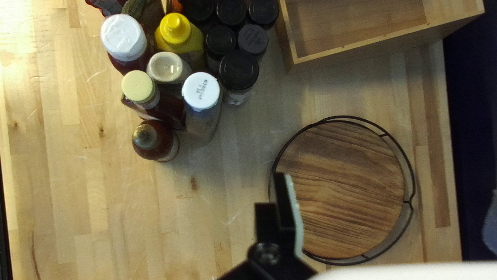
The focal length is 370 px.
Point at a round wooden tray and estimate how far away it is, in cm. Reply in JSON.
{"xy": [338, 160], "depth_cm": 60.7}
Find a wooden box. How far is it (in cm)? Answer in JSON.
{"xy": [333, 31], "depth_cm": 62.3}
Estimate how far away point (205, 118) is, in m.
0.448
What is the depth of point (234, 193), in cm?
62.0
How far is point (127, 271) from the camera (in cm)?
60.6
